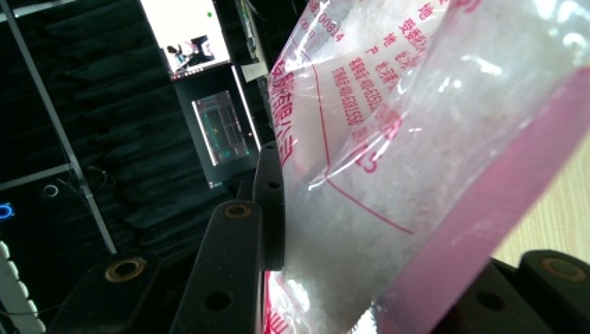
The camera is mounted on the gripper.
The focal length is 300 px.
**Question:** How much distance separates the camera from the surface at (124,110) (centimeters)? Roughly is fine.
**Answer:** 202 cm

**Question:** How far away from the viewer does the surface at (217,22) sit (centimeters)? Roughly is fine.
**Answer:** 150 cm

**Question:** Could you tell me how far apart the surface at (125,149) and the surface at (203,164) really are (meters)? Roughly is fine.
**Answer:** 0.75 m

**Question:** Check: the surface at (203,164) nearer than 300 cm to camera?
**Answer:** yes

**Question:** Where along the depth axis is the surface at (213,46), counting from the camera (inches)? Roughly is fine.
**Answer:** 60 in

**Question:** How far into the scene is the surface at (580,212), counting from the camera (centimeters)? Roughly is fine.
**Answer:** 23 cm

